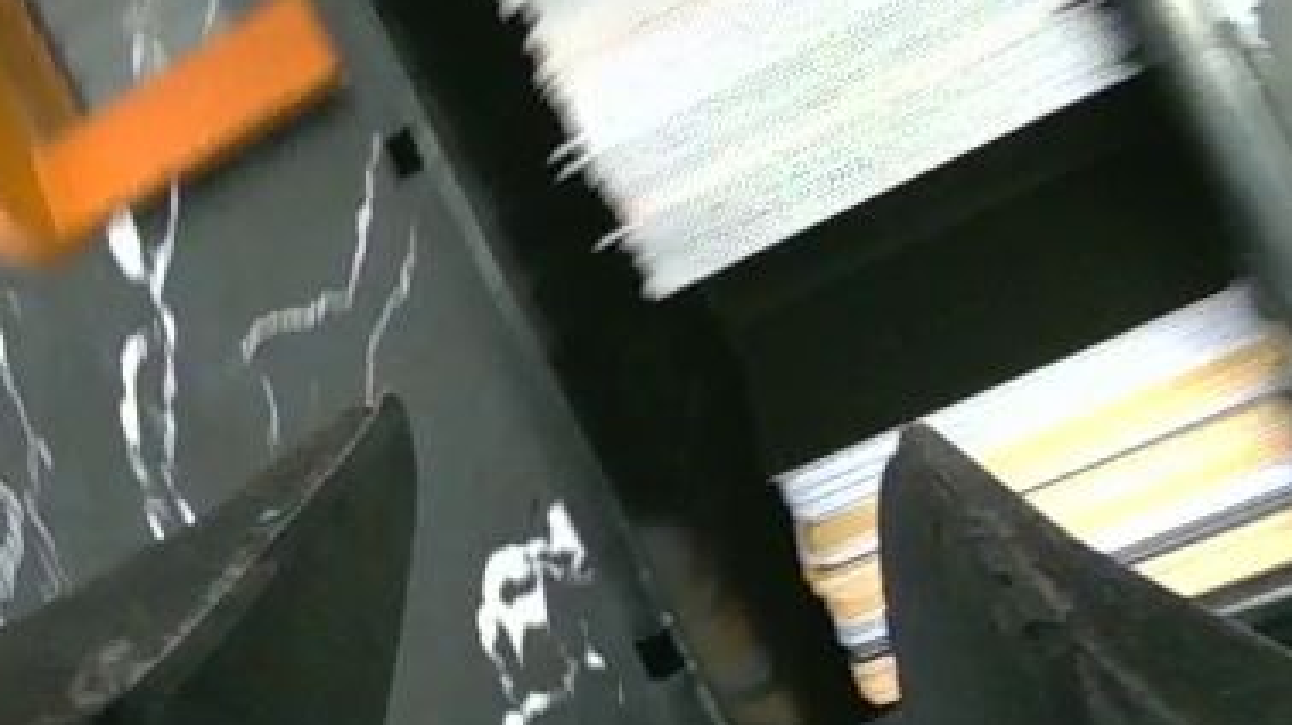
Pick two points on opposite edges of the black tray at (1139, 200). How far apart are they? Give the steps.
Real size: about 11.5 cm
Edge pixels: (542, 426), (1245, 59)
Apparent size = sqrt((1245 - 542)^2 + (426 - 59)^2) = 793 px
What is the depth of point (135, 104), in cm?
31.8
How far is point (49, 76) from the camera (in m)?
0.330
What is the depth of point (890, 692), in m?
0.263
